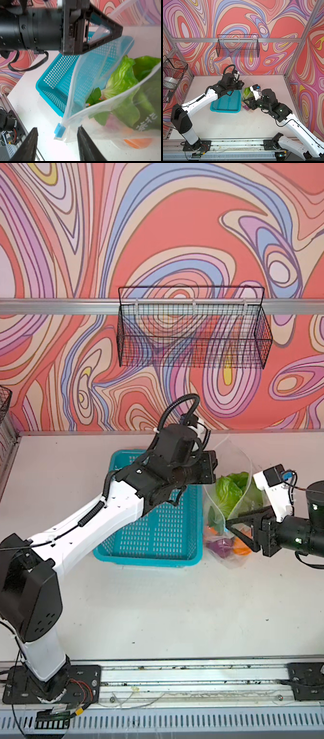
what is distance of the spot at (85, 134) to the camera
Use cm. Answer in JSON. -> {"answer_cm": 8.1}
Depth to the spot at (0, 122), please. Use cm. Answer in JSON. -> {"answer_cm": 33.3}
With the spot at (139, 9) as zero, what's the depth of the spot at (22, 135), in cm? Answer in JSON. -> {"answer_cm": -11.9}
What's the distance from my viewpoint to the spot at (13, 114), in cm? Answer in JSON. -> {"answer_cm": 45.6}
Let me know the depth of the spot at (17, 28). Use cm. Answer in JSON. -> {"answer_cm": 10.1}
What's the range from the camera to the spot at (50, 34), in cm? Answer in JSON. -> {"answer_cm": 11.7}
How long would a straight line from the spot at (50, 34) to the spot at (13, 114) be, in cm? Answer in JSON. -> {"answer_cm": 55.1}
